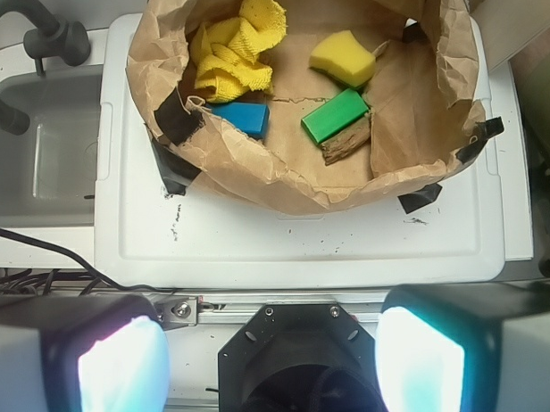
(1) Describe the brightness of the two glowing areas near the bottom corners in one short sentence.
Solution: They are overexposed, washing out to near white.
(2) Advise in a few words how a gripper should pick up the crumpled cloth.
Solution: Pinch a raised fold and lift.
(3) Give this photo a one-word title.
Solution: Sorting
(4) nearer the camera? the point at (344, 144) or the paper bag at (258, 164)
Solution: The paper bag
